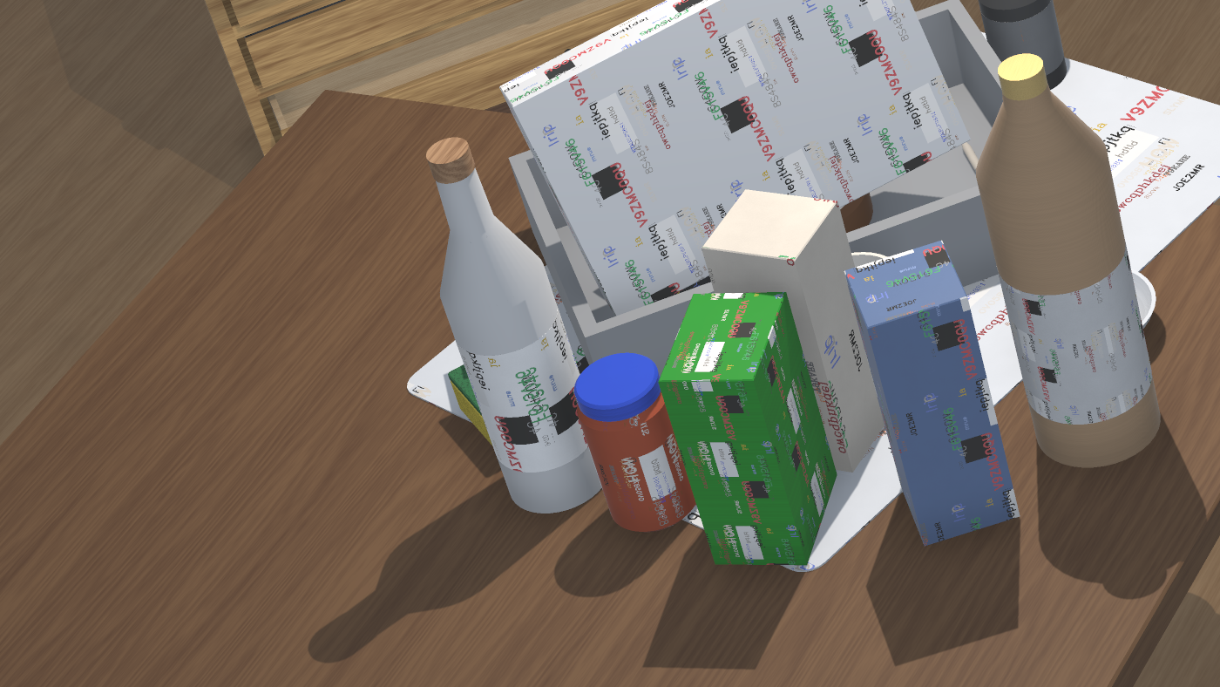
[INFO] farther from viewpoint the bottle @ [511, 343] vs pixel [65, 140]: Pixel [65, 140].
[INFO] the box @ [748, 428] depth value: 2.36 m.
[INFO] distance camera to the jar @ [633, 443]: 2.45 m.
